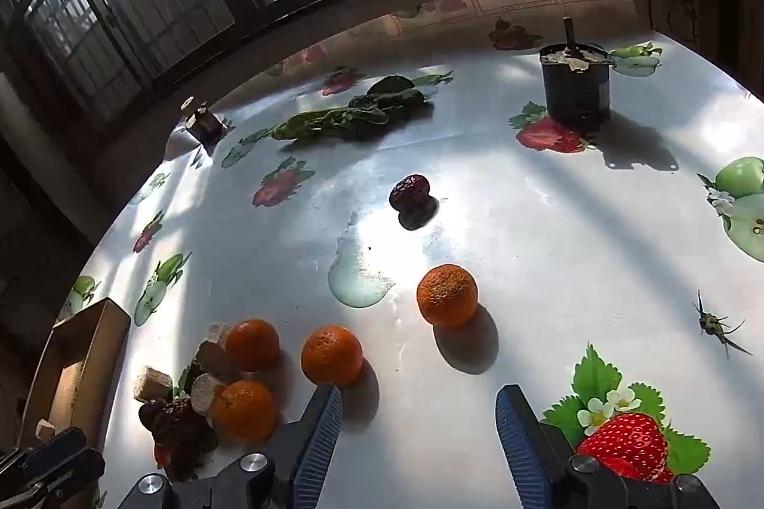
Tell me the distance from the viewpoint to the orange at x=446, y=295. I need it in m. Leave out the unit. 0.173
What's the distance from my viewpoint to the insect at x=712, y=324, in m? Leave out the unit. 0.139
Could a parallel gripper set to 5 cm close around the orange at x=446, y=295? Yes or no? yes
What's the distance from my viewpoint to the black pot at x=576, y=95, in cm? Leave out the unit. 23.8
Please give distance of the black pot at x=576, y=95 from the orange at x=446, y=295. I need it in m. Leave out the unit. 0.204
